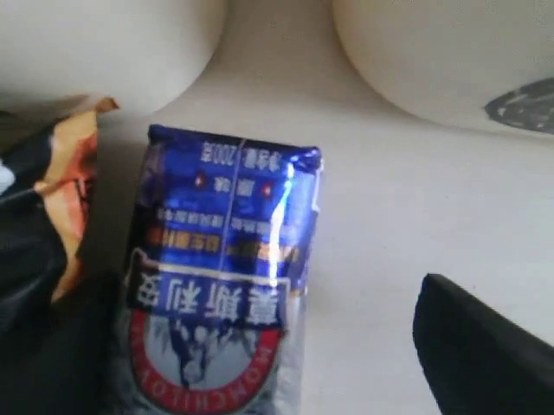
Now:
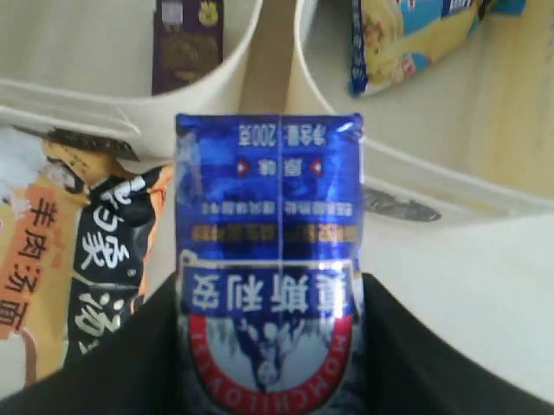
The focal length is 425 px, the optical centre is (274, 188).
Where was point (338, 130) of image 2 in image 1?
moved
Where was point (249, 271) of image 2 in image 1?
moved
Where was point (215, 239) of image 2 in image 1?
moved
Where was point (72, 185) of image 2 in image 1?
out of view
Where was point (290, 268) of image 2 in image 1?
moved
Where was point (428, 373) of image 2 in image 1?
on the gripper
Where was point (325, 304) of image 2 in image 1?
moved
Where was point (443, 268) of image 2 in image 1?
out of view
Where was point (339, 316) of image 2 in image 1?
moved
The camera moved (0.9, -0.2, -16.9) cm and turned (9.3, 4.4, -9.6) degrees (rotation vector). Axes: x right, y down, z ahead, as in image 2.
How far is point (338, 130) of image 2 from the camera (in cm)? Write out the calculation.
In image 1: it moved, so can't triangulate
Depth by eye ≈ 8.9 cm
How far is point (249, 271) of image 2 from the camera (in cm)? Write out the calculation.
In image 1: it moved, so can't triangulate
Depth by eye ≈ 8.4 cm
